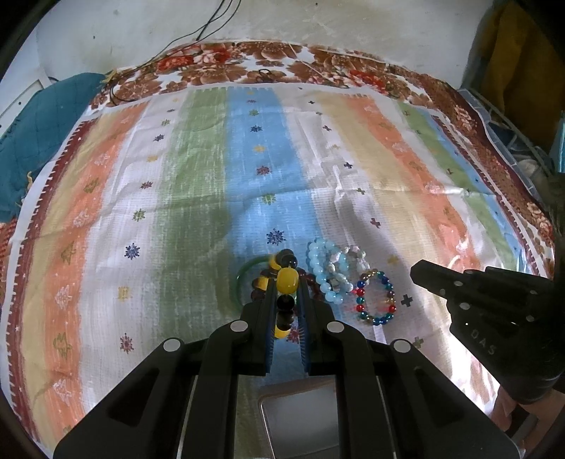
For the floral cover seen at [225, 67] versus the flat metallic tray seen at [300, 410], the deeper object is the floral cover.
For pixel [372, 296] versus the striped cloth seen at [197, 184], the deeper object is the striped cloth seen at [197, 184].
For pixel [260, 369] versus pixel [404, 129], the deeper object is pixel [404, 129].
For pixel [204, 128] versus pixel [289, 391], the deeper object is pixel [204, 128].
